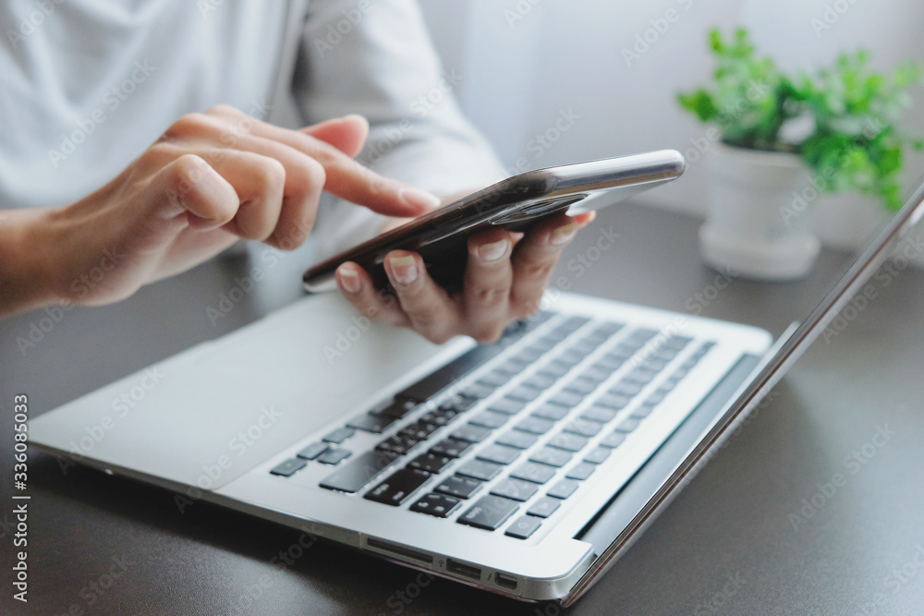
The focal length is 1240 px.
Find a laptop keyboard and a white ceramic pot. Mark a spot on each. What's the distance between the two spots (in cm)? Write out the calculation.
Laptop keyboard: at (506, 423), depth ≈ 52.2 cm
White ceramic pot: at (758, 215), depth ≈ 80.2 cm
Difference across the image ≈ 20.4 cm
Depth difference = 80.2 - 52.2 = 28.0 cm
Distance = √(difference across the image² + depth difference²) = √(20.4² + 28.0²) = 34.6 cm
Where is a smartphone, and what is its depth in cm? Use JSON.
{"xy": [503, 213], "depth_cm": 46.4}
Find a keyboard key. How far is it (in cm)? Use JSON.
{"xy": [450, 373], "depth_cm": 57.2}
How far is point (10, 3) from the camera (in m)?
0.69
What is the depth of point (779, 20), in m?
0.96
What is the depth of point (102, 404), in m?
0.53
